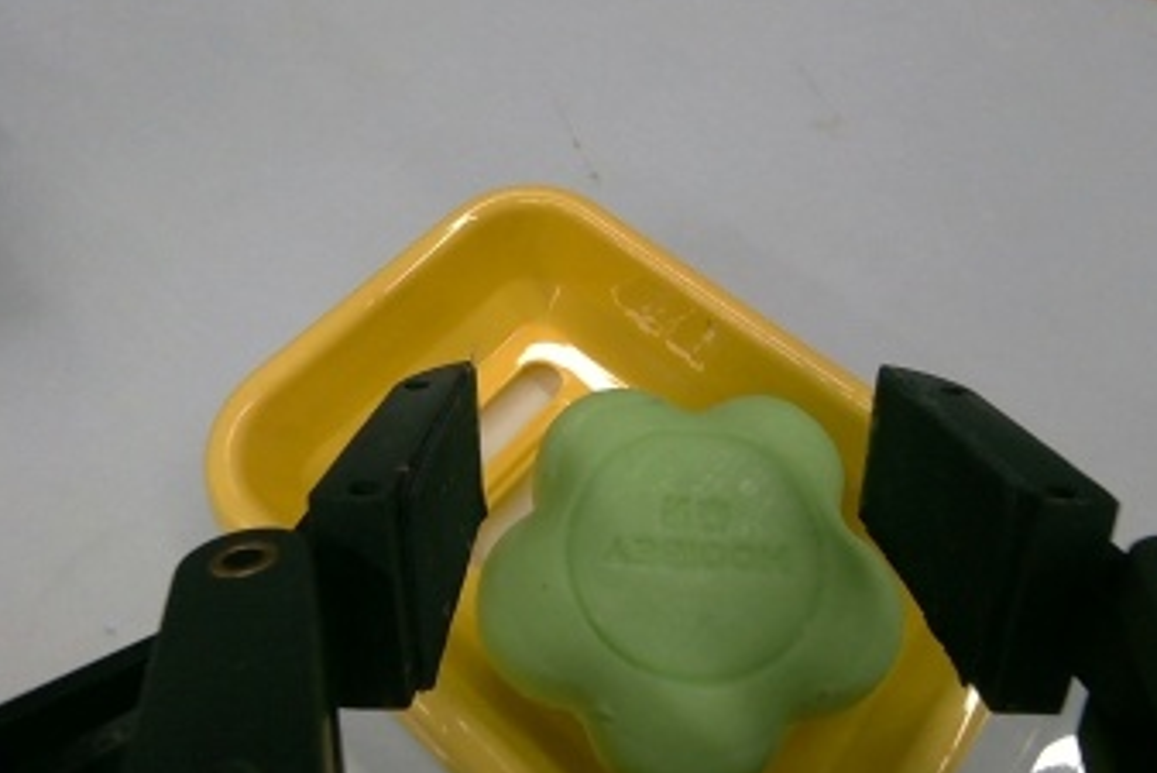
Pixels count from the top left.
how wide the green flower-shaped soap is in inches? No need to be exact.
2

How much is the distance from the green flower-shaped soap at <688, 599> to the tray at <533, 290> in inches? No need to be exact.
3

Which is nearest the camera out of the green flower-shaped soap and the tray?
green flower-shaped soap

